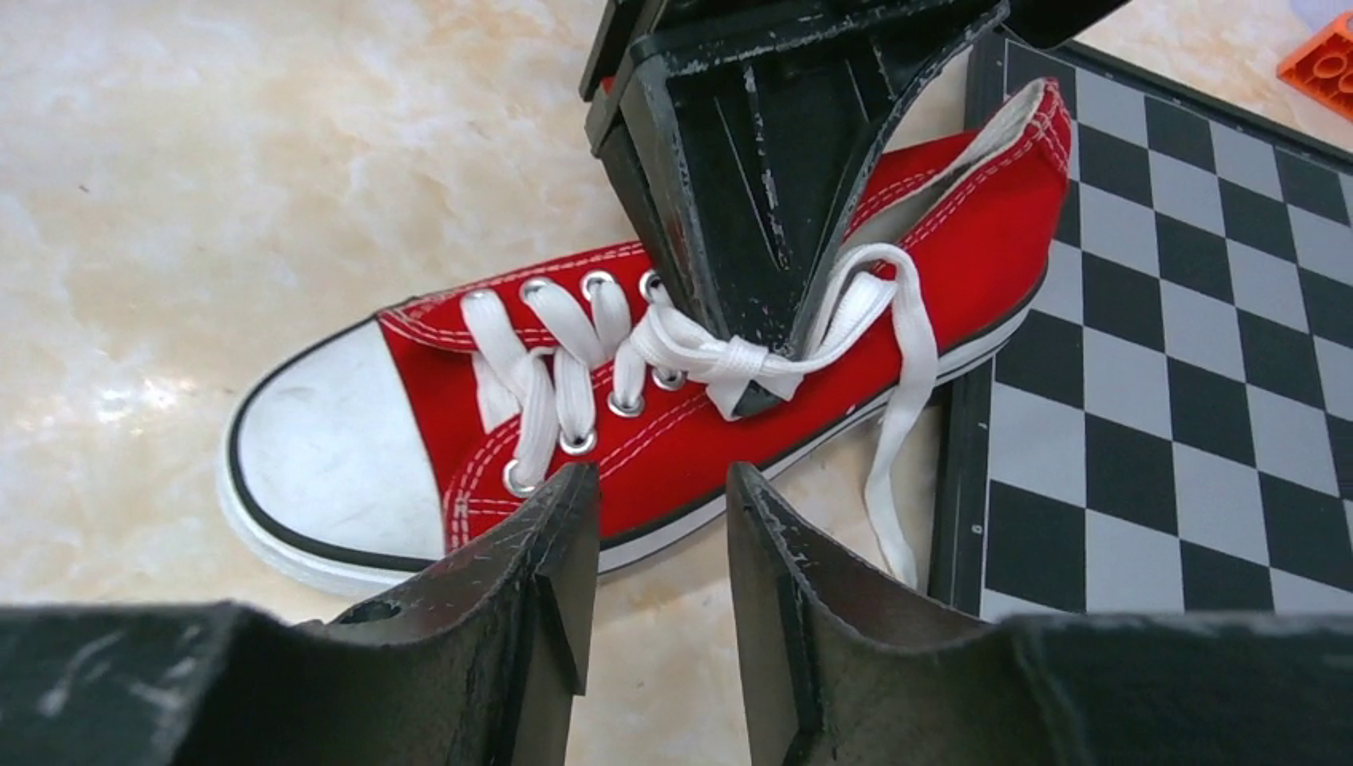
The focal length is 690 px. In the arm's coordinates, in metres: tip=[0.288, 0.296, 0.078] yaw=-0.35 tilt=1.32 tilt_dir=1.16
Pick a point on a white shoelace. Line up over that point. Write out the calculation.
White shoelace: at (669, 343)
Spot straight below the gripper: (628, 519)
Gap right in the picture: about 0.002 m
Gap up in the picture: about 0.035 m
Picture right, in the arm's axes = (cos(yaw), sin(yaw)) = (cos(-0.35), sin(-0.35)) = (0.939, -0.343)
Picture up, in the arm's axes = (-sin(yaw), cos(yaw)) = (0.343, 0.939)
Move = gap right * picture right + gap up * picture up = 0.002 * (0.939, -0.343) + 0.035 * (0.343, 0.939) = (0.014, 0.032) m
Target = tip + move = (0.288, 0.296) + (0.014, 0.032) = (0.302, 0.328) m
Distance to move = sqrt(0.014^2 + 0.032^2) = 0.035 m
Lined up already (within 0.02 m)? 0.035 >= 0.02, so no
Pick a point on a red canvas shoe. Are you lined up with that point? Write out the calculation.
Red canvas shoe: at (504, 379)
Spot straight below the gripper: (628, 519)
Gap right in the picture: about -0.035 m
Gap up in the picture: about 0.031 m
Picture right, in the arm's axes = (cos(yaw), sin(yaw)) = (cos(-0.35), sin(-0.35)) = (0.939, -0.343)
Picture up, in the arm's axes = (-sin(yaw), cos(yaw)) = (0.343, 0.939)
Move = gap right * picture right + gap up * picture up = -0.035 * (0.939, -0.343) + 0.031 * (0.343, 0.939) = (-0.022, 0.041) m
Target = tip + move = (0.288, 0.296) + (-0.022, 0.041) = (0.266, 0.337) m
Distance to move = sqrt((-0.022)^2 + 0.041^2) = 0.047 m
Lined up (within 0.02 m)? 0.047 >= 0.02, so no
